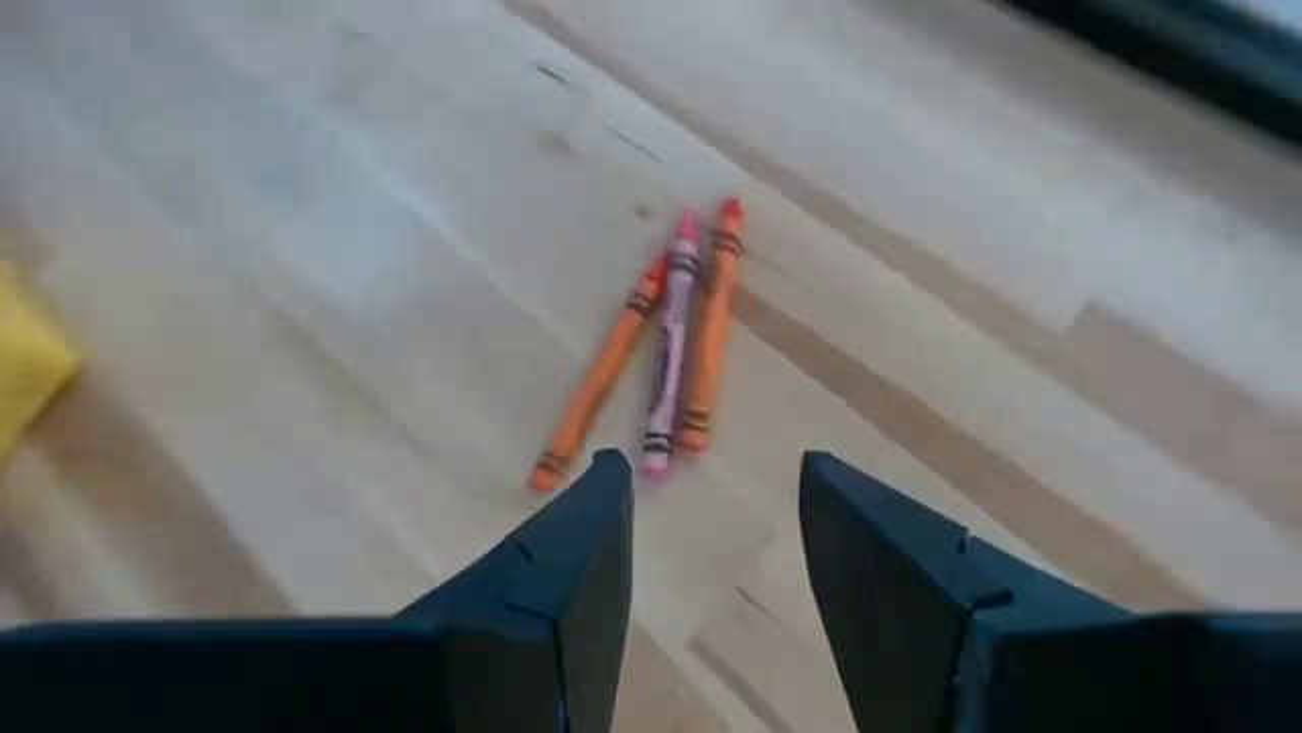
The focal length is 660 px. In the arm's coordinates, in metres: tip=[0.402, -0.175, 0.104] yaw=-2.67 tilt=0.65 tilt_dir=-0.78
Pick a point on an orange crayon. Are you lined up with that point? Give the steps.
Orange crayon: at (621, 339)
Spot straight below the gripper: (777, 507)
Error right in the image ≈ -0.050 m
Error up in the image ≈ 0.057 m
Image right, in the arm's axes = (cos(yaw), sin(yaw)) = (cos(-2.67), sin(-2.67)) = (-0.891, -0.454)
Image up, in the arm's axes = (-sin(yaw), cos(yaw)) = (0.454, -0.891)
Move = error right × image right + error up × image up = -0.050 × (-0.891, -0.454) + 0.057 × (0.454, -0.891) = (0.070, -0.028) m
Goal = tip + move = (0.402, -0.175) + (0.070, -0.028) = (0.472, -0.203) m
Length of the move = √(0.070² + (-0.028)²) = 0.075 m
Lined up (within 0.02 m)? 0.075 ≥ 0.02, so no
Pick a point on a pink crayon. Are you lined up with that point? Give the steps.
Pink crayon: at (684, 261)
Spot straight below the gripper: (777, 507)
Error right in the image ≈ -0.028 m
Error up in the image ≈ 0.083 m
Image right, in the arm's axes = (cos(yaw), sin(yaw)) = (cos(-2.67), sin(-2.67)) = (-0.891, -0.454)
Image up, in the arm's axes = (-sin(yaw), cos(yaw)) = (0.454, -0.891)
Move = error right × image right + error up × image up = -0.028 × (-0.891, -0.454) + 0.083 × (0.454, -0.891) = (0.063, -0.061) m
Goal = tip + move = (0.402, -0.175) + (0.063, -0.061) = (0.465, -0.236) m
Length of the move = √(0.063² + (-0.061)²) = 0.088 m
Lined up (within 0.02 m)? 0.088 ≥ 0.02, so no
